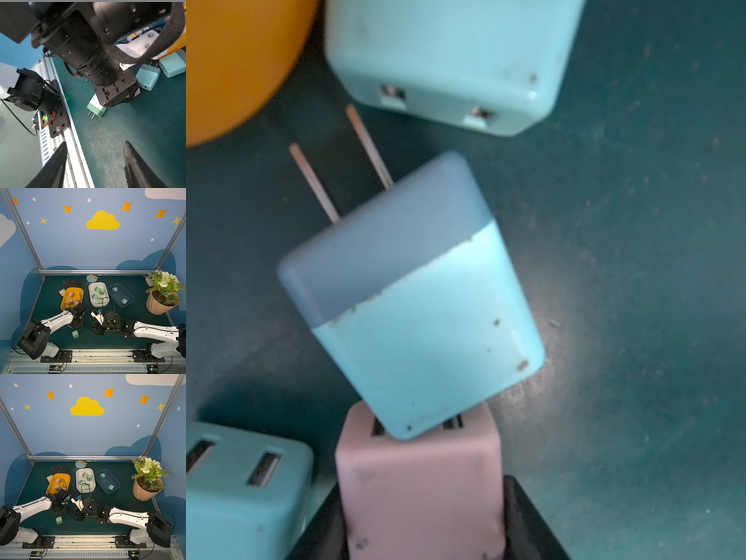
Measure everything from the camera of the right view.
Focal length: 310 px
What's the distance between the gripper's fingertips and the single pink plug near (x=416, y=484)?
2.9 centimetres.
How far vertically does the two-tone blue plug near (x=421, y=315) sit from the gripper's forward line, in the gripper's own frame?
Up 5.8 centimetres.
